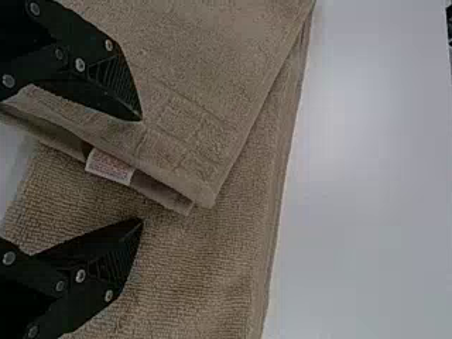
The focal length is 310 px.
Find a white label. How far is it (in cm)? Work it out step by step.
Pixel: (106, 165)
Opposite edges: (87, 158), (132, 175)
Apparent size = √((132 - 87)² + (175 - 158)²) = 48 px
Physical size ≈ 2.7 cm
Depth = focal length · physical size / apparent size = 310 · 2.7 / 48 = 17.4 cm
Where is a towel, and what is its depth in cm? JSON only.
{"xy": [208, 47], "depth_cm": 24.1}
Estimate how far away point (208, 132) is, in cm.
21.7
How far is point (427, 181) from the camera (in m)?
0.324
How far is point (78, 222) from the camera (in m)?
0.179
